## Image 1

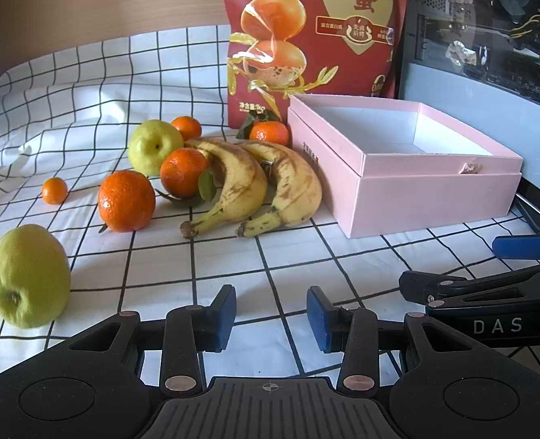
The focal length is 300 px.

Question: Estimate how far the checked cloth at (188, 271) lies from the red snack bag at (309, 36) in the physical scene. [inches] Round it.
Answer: 13 inches

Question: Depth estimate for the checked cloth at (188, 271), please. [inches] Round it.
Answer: 7 inches

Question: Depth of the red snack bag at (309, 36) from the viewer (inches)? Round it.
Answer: 13 inches

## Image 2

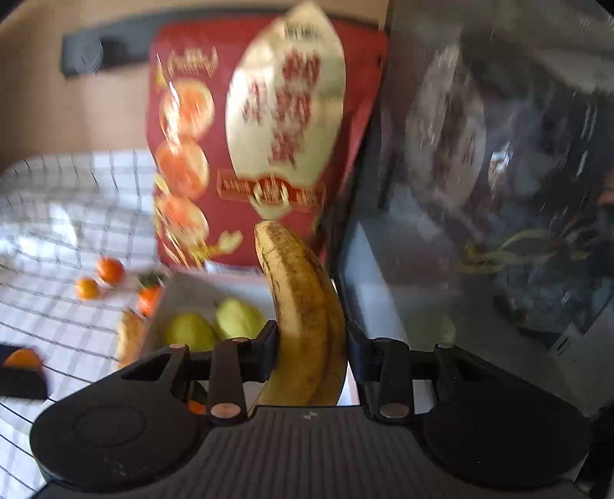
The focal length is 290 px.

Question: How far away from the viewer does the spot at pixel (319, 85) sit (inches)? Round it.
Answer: 10 inches

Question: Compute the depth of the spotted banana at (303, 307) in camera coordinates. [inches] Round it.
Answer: 5 inches

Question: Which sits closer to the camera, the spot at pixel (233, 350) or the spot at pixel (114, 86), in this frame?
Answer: the spot at pixel (233, 350)

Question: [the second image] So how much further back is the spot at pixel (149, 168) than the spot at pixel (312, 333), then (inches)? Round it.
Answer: 10 inches

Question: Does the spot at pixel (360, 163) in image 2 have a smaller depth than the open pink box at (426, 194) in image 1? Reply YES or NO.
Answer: NO

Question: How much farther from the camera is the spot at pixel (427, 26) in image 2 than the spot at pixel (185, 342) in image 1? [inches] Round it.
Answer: 4 inches

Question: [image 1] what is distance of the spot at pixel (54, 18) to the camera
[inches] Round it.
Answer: 12 inches

